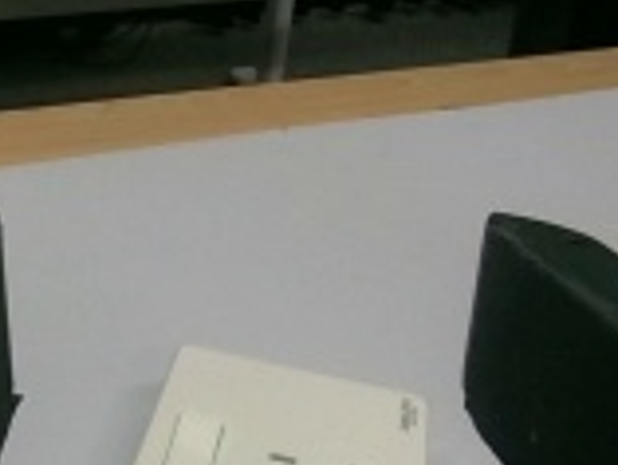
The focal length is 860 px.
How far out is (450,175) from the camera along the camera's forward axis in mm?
489

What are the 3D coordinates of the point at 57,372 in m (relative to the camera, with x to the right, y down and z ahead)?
(-0.093, 0.052, 0.305)

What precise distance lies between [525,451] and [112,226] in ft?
1.041

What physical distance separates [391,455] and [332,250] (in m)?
0.151

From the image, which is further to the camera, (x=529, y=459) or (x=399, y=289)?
(x=399, y=289)

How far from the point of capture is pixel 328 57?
240.1 cm

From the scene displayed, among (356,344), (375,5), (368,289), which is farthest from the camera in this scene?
(375,5)

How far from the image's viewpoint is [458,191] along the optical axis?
472 mm

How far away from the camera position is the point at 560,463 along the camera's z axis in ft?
0.306

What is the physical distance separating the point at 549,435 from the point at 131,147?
427 mm

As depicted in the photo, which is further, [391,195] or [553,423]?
[391,195]

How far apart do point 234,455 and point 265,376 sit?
0.039m

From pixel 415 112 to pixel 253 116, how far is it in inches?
4.36

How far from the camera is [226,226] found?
0.408m

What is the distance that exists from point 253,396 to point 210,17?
7.589 ft

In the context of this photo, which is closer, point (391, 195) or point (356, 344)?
point (356, 344)

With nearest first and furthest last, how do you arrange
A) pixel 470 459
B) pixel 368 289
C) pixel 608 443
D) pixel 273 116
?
1. pixel 608 443
2. pixel 470 459
3. pixel 368 289
4. pixel 273 116

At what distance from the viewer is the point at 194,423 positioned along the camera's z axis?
0.860 ft

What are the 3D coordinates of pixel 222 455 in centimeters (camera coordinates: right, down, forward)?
(-2.6, 6.7, 25.3)

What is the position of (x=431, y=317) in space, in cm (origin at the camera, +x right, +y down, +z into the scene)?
(5.1, 3.7, 37.2)

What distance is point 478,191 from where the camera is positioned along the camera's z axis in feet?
1.560

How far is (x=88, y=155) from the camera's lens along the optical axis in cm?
48.0

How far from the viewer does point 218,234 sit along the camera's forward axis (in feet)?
1.322
